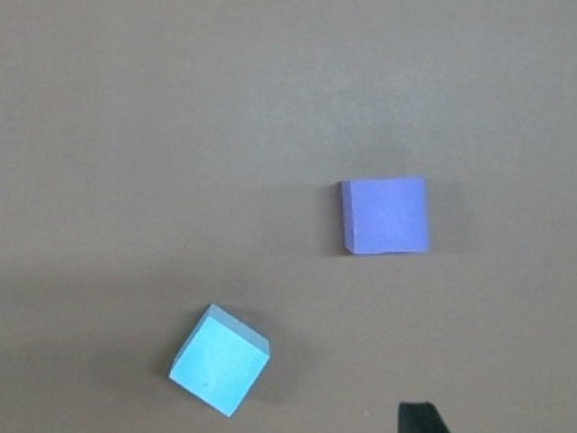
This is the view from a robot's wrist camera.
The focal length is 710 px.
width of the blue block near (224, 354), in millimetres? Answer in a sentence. Side to side, the width of the blue block near (224, 354) is about 62 millimetres.
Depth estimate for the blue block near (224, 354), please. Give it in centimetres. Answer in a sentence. The range from the camera to the blue block near (224, 354) is 56.1 centimetres.
